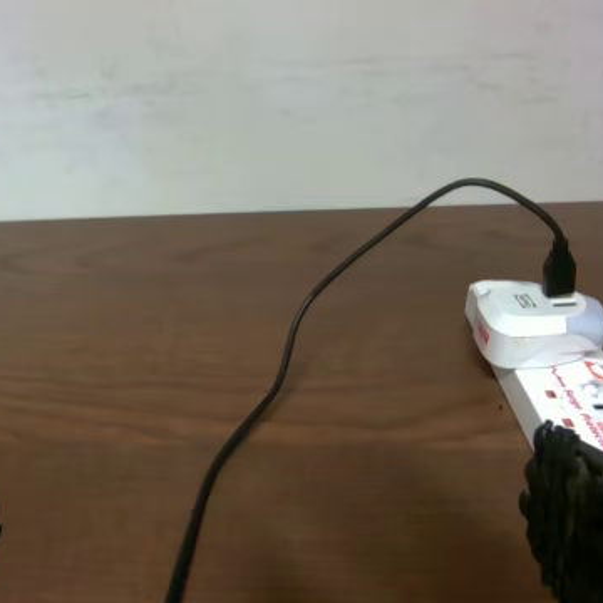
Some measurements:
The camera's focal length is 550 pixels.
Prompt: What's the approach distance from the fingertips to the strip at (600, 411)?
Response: Estimated 0.165 metres.

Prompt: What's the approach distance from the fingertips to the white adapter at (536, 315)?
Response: Estimated 0.210 metres.

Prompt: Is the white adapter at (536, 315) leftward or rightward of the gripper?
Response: From what I can see, right.

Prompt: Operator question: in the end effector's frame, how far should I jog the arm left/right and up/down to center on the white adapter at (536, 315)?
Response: Move the gripper 0.168 metres right and 0.068 metres down.

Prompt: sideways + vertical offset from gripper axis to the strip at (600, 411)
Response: The alignment correction needed for the strip at (600, 411) in the end effector's frame is 0.188 metres right and 0.102 metres down.

